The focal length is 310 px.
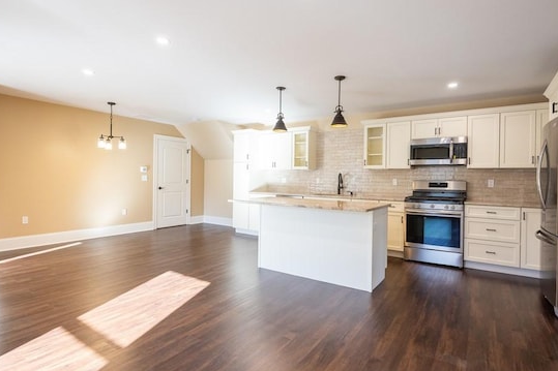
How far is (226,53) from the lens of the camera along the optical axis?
3.20 metres

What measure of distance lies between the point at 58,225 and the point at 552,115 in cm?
765

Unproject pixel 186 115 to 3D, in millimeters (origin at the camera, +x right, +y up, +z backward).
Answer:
(-1946, 1498, -6513)

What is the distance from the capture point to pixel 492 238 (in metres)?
4.27

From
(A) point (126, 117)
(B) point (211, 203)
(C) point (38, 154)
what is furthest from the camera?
(B) point (211, 203)

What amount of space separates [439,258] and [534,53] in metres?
2.93

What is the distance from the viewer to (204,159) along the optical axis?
852cm

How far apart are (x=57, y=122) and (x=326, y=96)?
4.94m

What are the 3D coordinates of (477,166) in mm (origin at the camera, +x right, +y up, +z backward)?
(2986, 283, -4533)

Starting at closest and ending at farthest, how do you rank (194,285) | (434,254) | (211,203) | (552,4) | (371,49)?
1. (552,4)
2. (371,49)
3. (194,285)
4. (434,254)
5. (211,203)

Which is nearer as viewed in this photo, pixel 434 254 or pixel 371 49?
pixel 371 49

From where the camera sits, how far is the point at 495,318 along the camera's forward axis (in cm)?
287

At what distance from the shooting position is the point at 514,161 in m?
4.26

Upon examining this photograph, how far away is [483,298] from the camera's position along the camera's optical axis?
133 inches

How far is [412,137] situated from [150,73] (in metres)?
4.06

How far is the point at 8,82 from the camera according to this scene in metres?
4.38

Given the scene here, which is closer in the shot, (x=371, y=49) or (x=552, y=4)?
(x=552, y=4)

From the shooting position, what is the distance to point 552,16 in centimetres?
234

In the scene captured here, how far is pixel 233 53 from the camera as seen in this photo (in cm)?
319

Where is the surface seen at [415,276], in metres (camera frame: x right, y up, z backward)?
(1.84, -1.22, -4.12)

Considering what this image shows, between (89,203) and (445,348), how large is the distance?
6446 millimetres

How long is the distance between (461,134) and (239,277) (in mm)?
3898

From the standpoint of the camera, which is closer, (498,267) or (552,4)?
(552,4)
